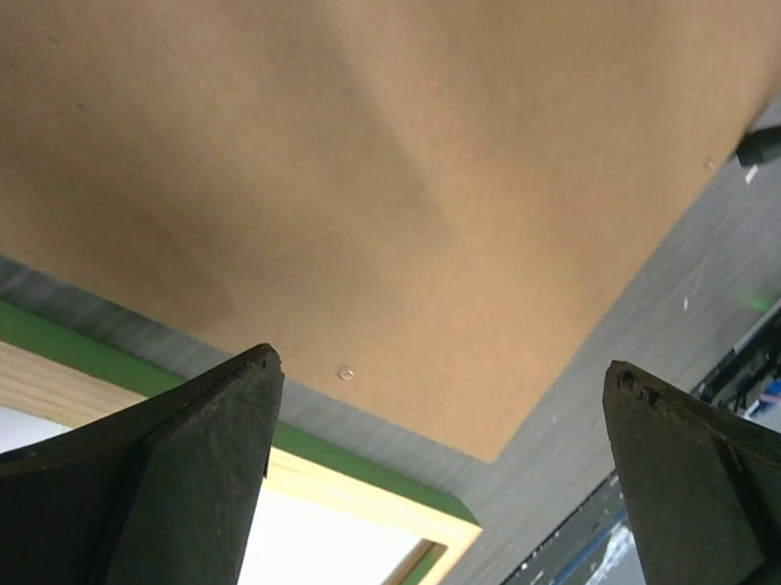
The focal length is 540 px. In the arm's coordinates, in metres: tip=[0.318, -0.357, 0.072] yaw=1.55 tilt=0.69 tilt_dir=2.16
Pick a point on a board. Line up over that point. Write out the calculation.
Board: at (444, 374)
Going straight down, the gripper lands at: (361, 293)
Gap right in the picture ≈ 0.035 m
Gap up in the picture ≈ -0.050 m
Picture right, in the arm's axes = (cos(yaw), sin(yaw)) = (cos(1.55), sin(1.55)) = (0.021, 1.000)
Picture up, in the arm's axes = (-sin(yaw), cos(yaw)) = (-1.000, 0.021)
Move = gap right × picture right + gap up × picture up = 0.035 × (0.021, 1.000) + (-0.050) × (-1.000, 0.021) = (0.051, 0.034) m
New position = tip + move = (0.318, -0.357) + (0.051, 0.034) = (0.369, -0.323) m
Distance to move = √(0.051² + 0.034²) = 0.061 m
Lined up before moving (within 0.02 m)? 0.061 ≥ 0.02, so no
